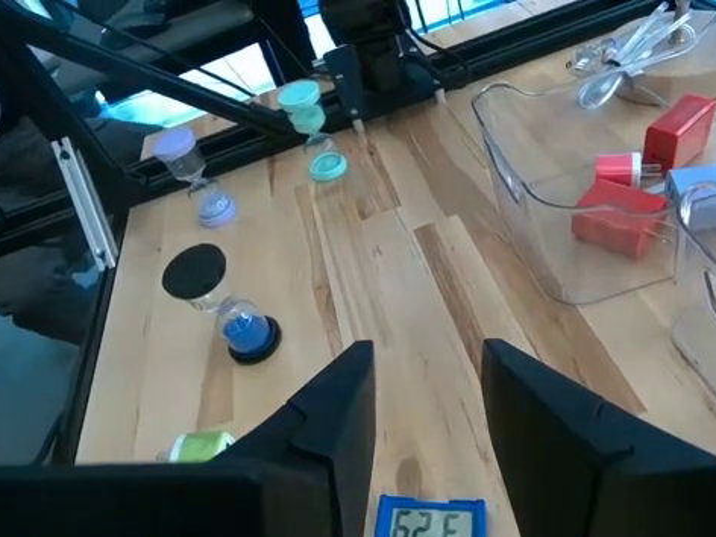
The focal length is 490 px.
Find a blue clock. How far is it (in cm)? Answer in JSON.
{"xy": [416, 522], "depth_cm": 27.8}
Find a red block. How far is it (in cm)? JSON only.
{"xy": [675, 138], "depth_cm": 38.6}
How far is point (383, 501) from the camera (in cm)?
28.9
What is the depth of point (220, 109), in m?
0.57
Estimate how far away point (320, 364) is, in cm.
38.4
